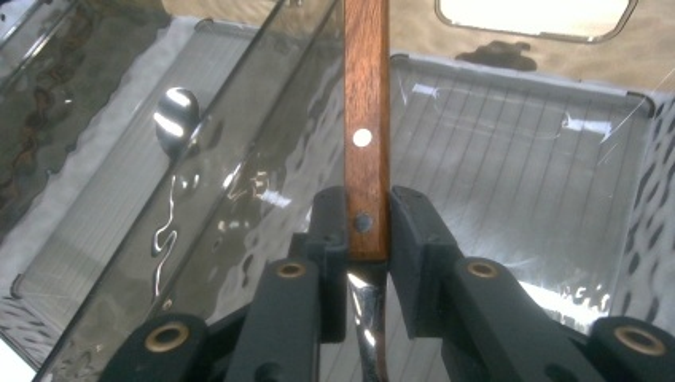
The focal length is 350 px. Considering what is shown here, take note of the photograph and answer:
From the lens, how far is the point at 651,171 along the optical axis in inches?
6.19

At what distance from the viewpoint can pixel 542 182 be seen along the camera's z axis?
178mm

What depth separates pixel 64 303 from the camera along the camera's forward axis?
22.2 cm

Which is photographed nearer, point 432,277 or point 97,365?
point 432,277

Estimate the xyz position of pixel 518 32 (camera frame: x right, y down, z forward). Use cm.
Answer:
(9.5, -8.3, 17.9)

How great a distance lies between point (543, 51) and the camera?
0.183 m

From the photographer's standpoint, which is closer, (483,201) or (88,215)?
(483,201)

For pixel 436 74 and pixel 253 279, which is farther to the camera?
pixel 436 74

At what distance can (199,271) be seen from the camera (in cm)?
13.2

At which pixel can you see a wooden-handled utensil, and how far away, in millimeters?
(366,104), 91 millimeters

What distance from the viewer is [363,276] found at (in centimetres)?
8.8

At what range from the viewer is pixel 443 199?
18.6 centimetres

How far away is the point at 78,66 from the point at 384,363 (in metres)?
0.268

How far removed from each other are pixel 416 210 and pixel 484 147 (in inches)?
5.16

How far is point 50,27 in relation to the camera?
238mm

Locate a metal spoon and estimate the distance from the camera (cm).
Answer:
(175, 120), 23.2 cm

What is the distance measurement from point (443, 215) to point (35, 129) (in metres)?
0.259

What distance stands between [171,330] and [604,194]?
0.195 m

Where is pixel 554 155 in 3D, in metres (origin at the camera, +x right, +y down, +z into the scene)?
(0.115, -0.019, 0.182)
